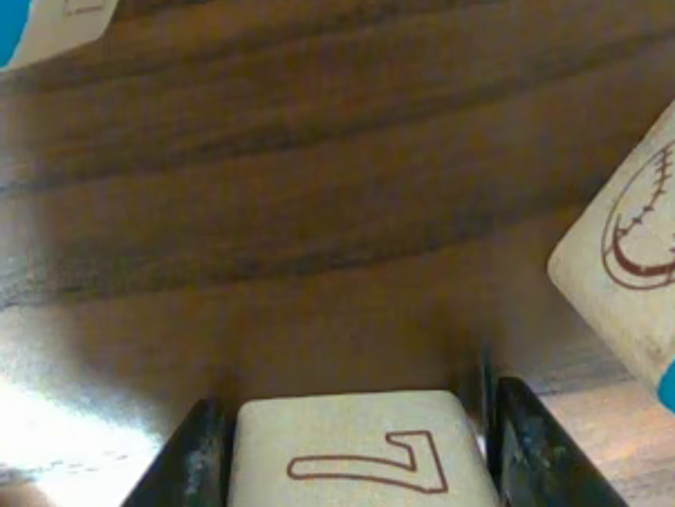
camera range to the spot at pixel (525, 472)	77 mm.
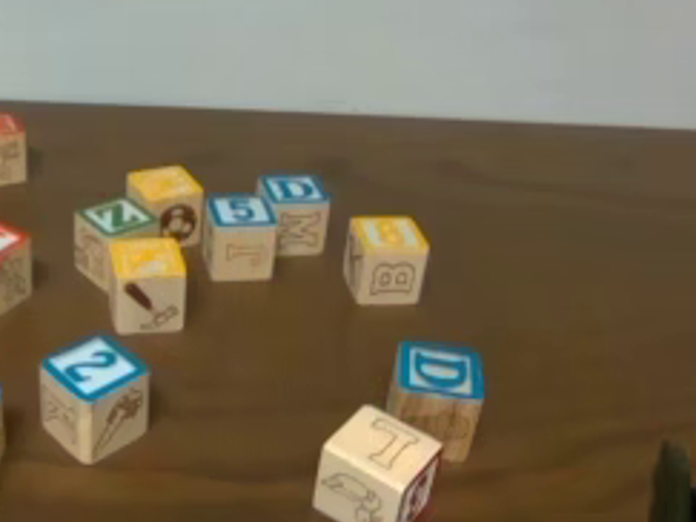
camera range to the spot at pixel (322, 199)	462 mm.
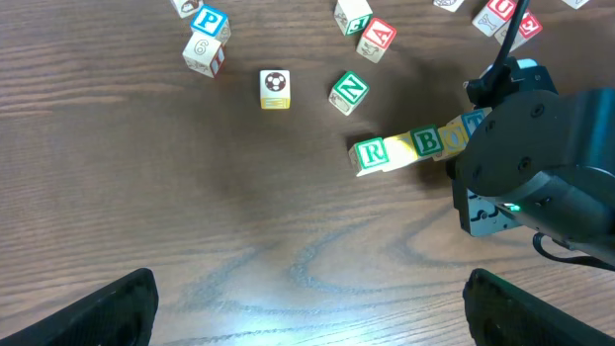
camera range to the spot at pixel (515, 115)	163 mm.
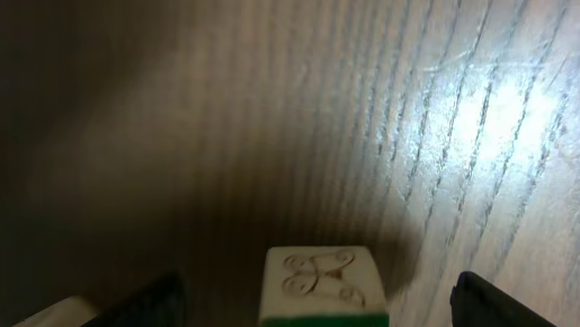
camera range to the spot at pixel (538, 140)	97 mm.
